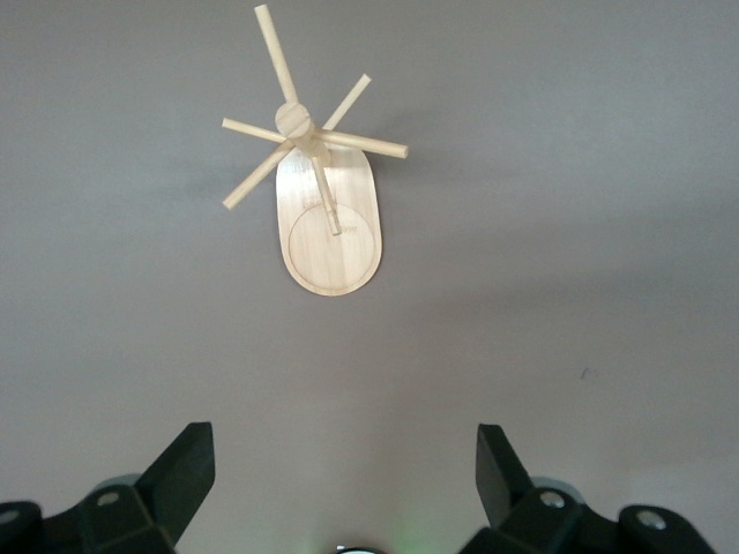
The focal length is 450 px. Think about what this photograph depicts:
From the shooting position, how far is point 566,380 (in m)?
0.676

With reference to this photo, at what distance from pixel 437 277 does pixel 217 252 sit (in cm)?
31.0

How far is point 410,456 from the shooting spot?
0.689m

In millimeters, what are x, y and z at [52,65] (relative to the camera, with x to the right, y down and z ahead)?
(-413, -279, 572)

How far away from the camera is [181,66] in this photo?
0.578 meters

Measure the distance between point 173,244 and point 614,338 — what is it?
25.79 inches

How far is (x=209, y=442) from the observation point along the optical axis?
5.80 inches

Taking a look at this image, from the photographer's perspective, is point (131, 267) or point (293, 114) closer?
point (293, 114)

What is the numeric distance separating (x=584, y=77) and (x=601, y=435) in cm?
53.0

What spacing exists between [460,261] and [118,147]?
49.0cm

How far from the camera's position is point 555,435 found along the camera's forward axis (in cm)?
69.2

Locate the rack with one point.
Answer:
(328,230)

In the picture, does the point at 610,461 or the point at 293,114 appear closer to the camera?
the point at 293,114

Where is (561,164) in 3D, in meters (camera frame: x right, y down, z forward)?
(0.262, -0.163, 0.619)

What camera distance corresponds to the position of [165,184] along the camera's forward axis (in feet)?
1.979

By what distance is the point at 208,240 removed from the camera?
0.619 m

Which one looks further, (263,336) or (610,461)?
(610,461)

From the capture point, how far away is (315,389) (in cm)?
66.4
